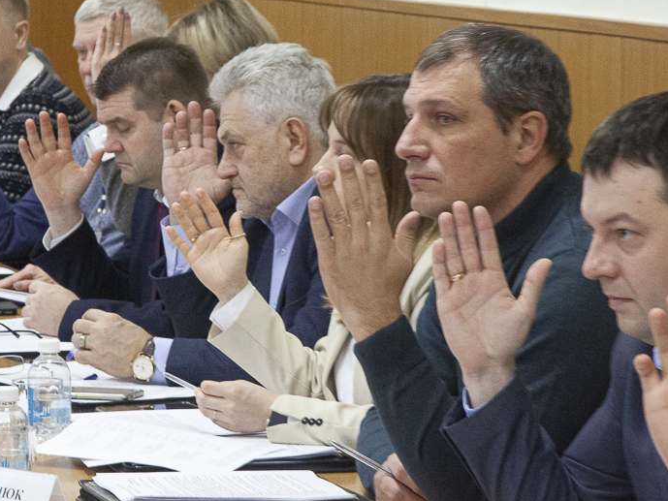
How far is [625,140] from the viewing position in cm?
309

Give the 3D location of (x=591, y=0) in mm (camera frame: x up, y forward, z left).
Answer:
(584, 6572, -602)

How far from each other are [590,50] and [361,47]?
214 cm

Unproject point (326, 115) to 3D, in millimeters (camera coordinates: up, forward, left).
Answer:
(233, 4837, 13)

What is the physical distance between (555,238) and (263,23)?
3848 millimetres

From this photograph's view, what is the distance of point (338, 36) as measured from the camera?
8.86 metres

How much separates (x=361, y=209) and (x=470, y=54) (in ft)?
1.46

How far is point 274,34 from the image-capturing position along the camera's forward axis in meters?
7.51

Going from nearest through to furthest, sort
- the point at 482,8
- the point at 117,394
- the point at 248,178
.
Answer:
1. the point at 117,394
2. the point at 248,178
3. the point at 482,8

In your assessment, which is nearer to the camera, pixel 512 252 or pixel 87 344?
pixel 512 252

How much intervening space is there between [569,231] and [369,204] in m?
0.29

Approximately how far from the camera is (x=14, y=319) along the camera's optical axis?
597cm

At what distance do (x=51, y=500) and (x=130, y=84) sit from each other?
3319mm

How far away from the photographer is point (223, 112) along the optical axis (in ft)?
18.8

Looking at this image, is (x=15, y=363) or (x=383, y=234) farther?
(x=15, y=363)

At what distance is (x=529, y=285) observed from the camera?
3.16 m

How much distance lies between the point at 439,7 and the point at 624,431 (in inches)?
181

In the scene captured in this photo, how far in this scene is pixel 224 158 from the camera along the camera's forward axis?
5.71 m

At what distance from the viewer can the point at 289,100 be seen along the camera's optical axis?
18.5 feet

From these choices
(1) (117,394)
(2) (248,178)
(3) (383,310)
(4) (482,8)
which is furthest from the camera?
(4) (482,8)

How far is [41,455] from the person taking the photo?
3.91m

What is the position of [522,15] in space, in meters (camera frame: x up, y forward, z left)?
(0.58, 6.93, -0.46)

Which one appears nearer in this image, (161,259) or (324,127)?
(324,127)
